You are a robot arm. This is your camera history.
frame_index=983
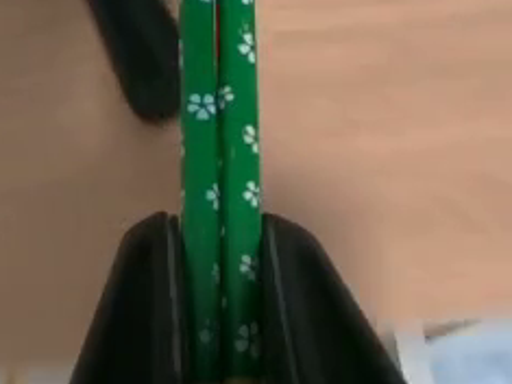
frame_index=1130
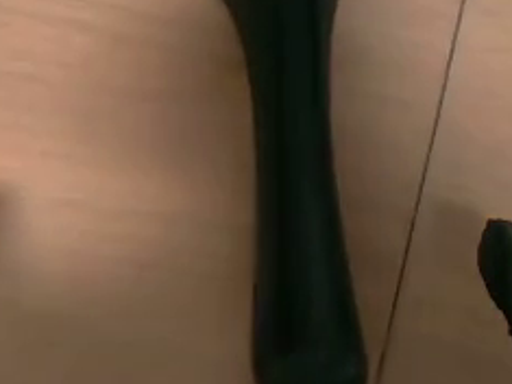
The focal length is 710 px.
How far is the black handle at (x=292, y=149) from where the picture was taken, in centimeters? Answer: 16.5 cm
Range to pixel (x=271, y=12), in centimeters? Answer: 17.9 cm
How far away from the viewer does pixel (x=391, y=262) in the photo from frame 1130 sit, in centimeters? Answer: 16.4 cm
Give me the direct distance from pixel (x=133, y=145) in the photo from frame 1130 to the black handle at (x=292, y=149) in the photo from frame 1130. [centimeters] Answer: 4.0 cm
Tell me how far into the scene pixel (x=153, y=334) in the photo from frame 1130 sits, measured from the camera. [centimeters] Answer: 15.7 cm
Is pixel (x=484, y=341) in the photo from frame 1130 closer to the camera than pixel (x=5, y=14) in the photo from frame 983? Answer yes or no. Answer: Yes
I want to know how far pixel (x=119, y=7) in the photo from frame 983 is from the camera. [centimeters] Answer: 19.0 cm
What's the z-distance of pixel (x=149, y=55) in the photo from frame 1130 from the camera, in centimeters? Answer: 18.6 cm
